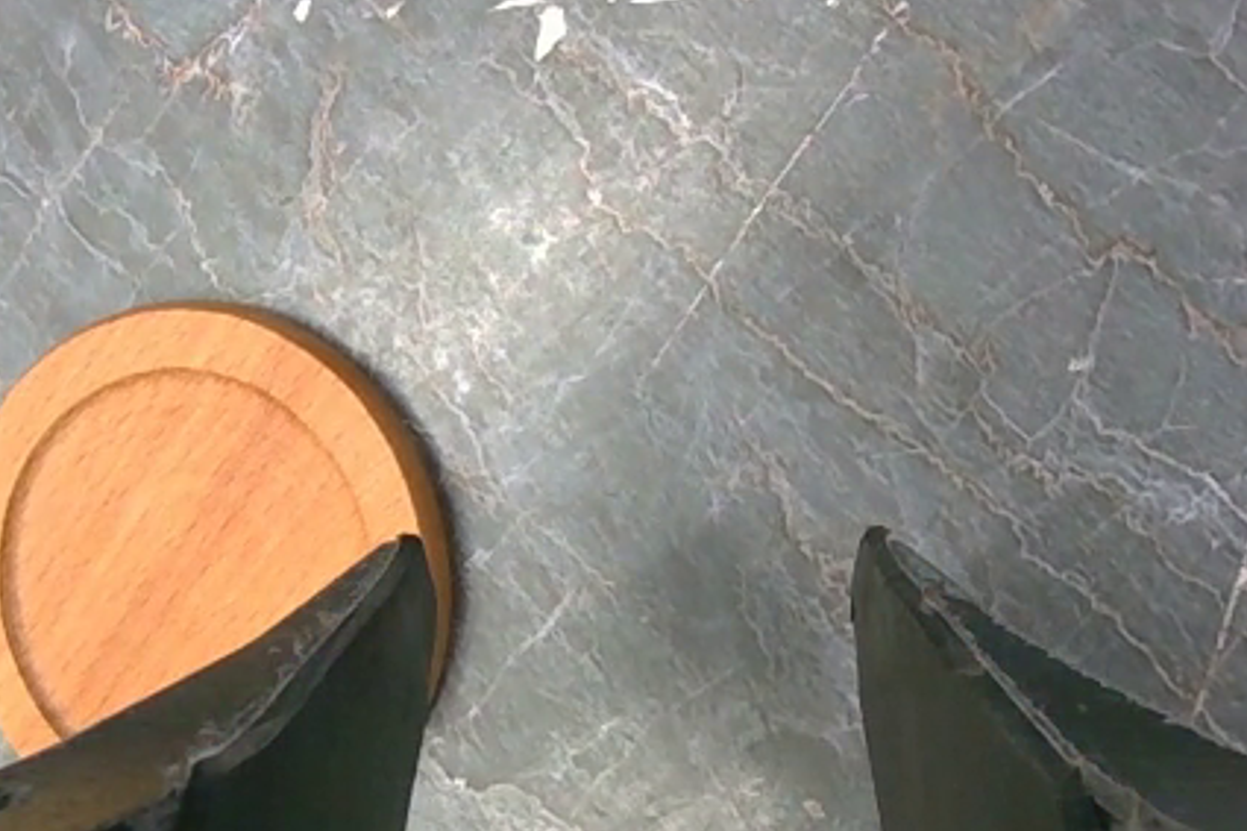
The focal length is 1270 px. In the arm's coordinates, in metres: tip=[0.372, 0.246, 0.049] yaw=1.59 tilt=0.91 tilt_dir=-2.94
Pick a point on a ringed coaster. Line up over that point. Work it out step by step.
Ringed coaster: pixel (198, 465)
Where the gripper would land: (704, 536)
Offset right in the picture ≈ -0.082 m
Offset up in the picture ≈ 0.011 m
Picture right, in the arm's axes = (cos(yaw), sin(yaw)) = (cos(1.59), sin(1.59)) = (-0.019, 1.000)
Picture up, in the arm's axes = (-sin(yaw), cos(yaw)) = (-1.000, -0.019)
Move = offset right × picture right + offset up × picture up = -0.082 × (-0.019, 1.000) + 0.011 × (-1.000, -0.019) = (-0.009, -0.082) m
Target = tip + move = (0.372, 0.246) + (-0.009, -0.082) = (0.363, 0.164) m
Length of the move = √((-0.009)² + (-0.082)²) = 0.082 m
Lined up before moving (within 0.02 m)? 0.082 ≥ 0.02, so no
